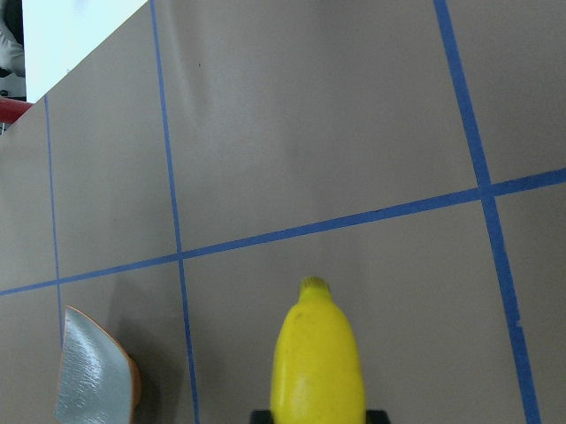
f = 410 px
The camera is separated from the point at (211,215) by 53.1 cm.
Going straight from the point at (211,215) to the point at (222,175) covers 5.5 cm.
Seen from the camera, the point at (529,106) lies at a depth of 30.7 cm.
